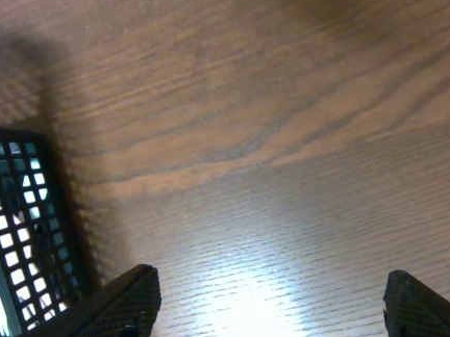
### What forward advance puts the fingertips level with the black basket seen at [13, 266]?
I'd say 3.7 in.

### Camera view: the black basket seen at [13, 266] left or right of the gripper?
Left.

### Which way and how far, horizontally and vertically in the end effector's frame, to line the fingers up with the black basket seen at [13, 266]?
Go 6.4 in left and 2.9 in down.

